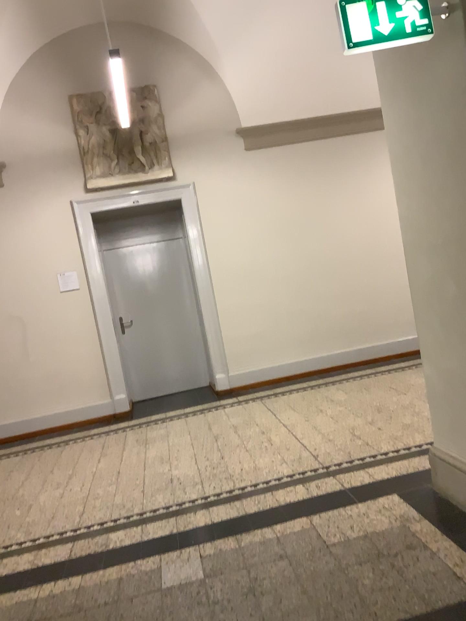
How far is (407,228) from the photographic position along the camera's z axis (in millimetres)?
2604

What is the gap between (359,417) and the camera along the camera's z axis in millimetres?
4281

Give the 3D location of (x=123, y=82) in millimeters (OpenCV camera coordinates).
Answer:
(-857, -1756, 4105)

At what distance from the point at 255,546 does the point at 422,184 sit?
193 centimetres

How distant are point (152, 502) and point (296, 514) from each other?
3.28 ft

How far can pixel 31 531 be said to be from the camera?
3.22 m

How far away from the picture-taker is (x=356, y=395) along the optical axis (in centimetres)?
498

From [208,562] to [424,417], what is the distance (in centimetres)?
230

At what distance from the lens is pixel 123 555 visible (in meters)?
2.71

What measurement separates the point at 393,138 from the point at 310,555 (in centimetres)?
207

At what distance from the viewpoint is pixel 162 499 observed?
332 cm

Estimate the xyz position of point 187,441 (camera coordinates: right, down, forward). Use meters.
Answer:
(-0.39, 1.18, 4.45)

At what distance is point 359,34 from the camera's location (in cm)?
210

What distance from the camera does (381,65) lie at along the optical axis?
2572mm

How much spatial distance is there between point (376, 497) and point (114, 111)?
351cm

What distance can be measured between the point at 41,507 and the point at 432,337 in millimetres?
2807

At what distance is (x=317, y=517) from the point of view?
2742mm

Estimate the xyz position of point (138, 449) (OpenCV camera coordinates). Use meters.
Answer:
(-0.81, 1.26, 4.50)
